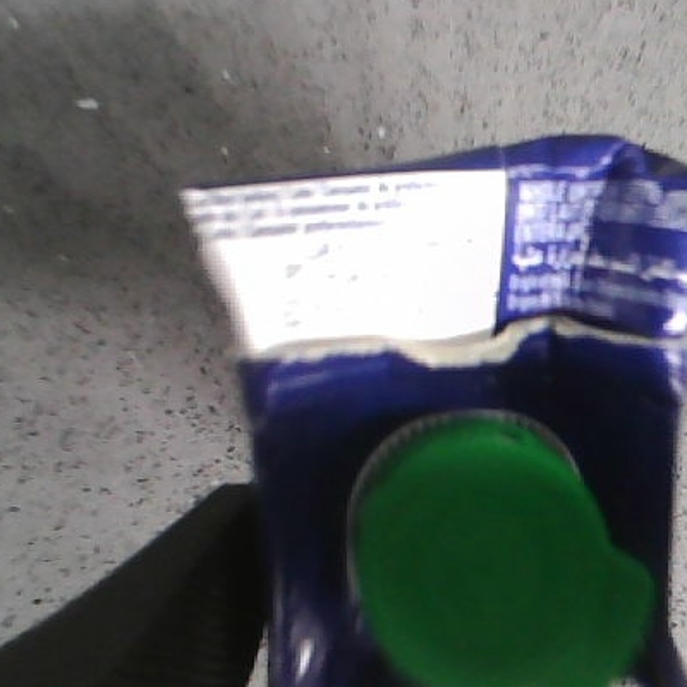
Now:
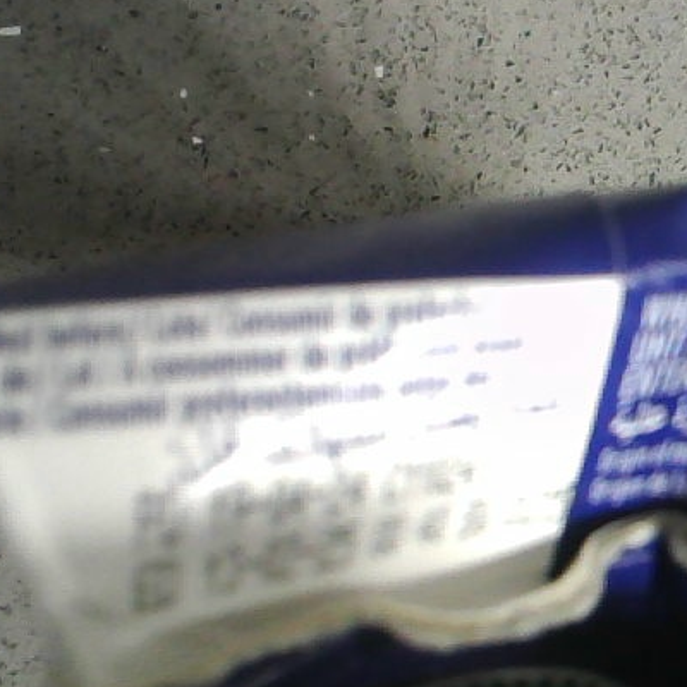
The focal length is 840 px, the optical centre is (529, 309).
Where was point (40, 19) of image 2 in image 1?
[112, 95]
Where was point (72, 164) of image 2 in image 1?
[134, 206]
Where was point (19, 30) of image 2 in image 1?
[95, 102]
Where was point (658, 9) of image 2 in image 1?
[604, 83]
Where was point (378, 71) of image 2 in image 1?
[381, 132]
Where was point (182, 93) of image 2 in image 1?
[224, 150]
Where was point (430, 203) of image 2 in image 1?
hidden
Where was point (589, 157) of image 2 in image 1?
hidden
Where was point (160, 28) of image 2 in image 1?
[207, 100]
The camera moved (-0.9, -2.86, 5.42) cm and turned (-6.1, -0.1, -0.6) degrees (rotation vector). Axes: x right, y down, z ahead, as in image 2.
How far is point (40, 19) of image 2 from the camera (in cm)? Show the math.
Match in image 1: (112, 95)
Lens distortion: small
Corrected for the turn = (112, 95) rotated by (6.1, 0.1, 0.6) degrees = (102, -8)
Shift in x = 102 - 40 = 62 px
Pixels from centre = 102 - 529 = -427 px
Depth = (focal length · move right - pixels from centre · move ahead) / shift = (840 · (-0.9) - (-427) · 5.42) / 62 = (-756 - (-2314.34)) / 62 = 1558.34 / 62 = 25.1 cm
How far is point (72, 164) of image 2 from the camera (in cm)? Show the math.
Match in image 1: (134, 206)
Lens distortion: small
Corrected for the turn = (134, 206) rotated by (6.1, 0.1, 0.6) degrees = (130, 110)
Shift in x = 130 - 72 = 58 px
Pixels from centre = 130 - 529 = -399 px
Depth = (focal length · move right - pixels from centre · move ahead) / shift = (840 · (-0.9) - (-399) · 5.42) / 58 = (-756 - (-2162.58)) / 58 = 1406.58 / 58 = 24.3 cm
